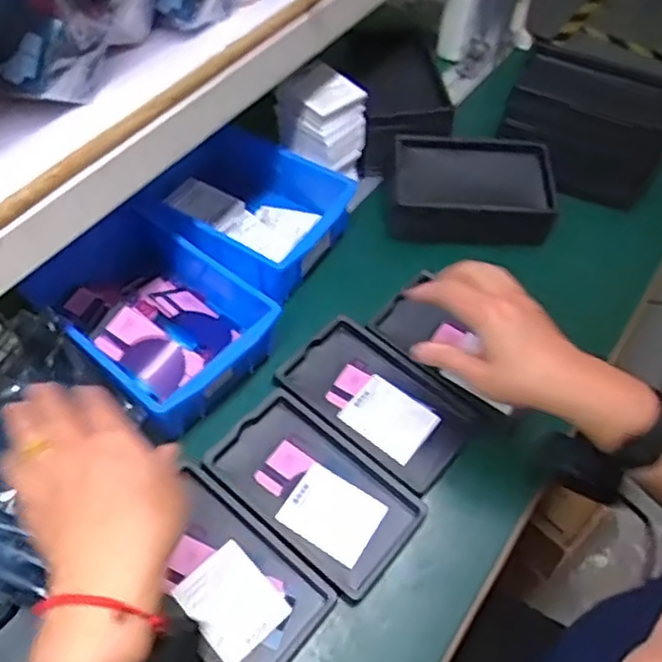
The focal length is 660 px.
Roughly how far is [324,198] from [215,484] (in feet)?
1.047

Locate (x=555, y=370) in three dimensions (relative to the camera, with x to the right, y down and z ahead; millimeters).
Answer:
(156, 27, 459)

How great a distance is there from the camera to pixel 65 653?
0.305 meters

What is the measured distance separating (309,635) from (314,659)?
0.051 feet

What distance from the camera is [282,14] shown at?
507 mm

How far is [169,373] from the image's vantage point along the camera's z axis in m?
0.544

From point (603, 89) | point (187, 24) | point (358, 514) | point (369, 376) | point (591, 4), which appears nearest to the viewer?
point (187, 24)

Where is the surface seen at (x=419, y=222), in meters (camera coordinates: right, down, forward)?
(0.089, -0.109, 0.665)

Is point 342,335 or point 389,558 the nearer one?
point 389,558

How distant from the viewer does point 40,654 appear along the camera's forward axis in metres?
0.310

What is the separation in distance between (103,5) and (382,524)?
41.2 centimetres

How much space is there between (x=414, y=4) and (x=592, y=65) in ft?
0.914

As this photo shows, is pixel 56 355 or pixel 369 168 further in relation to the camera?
pixel 369 168

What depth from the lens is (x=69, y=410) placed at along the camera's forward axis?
1.343 feet

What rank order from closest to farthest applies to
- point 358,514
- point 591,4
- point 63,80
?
point 63,80 → point 358,514 → point 591,4

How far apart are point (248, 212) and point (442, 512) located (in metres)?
0.346

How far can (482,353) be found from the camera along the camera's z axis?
481 millimetres

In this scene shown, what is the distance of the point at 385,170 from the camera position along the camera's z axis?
711 mm

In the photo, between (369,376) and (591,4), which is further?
(591,4)

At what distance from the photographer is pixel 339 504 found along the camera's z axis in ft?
1.709

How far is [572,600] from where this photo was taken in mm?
1226

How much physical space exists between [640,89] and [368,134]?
0.914 ft

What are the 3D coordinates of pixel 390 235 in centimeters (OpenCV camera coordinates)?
(6.2, -9.9, 68.6)
